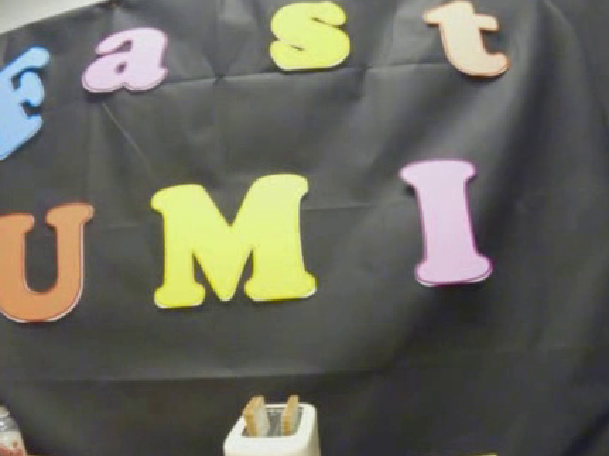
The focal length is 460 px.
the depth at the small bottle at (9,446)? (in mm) 609 millimeters.
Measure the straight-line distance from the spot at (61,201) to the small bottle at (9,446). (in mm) 650 millimeters.
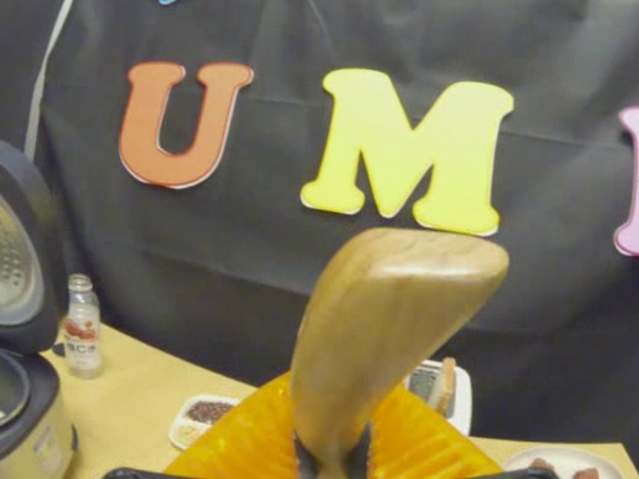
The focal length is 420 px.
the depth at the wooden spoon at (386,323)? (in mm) 82 millimeters.
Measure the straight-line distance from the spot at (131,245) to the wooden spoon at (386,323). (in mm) 867 millimeters.
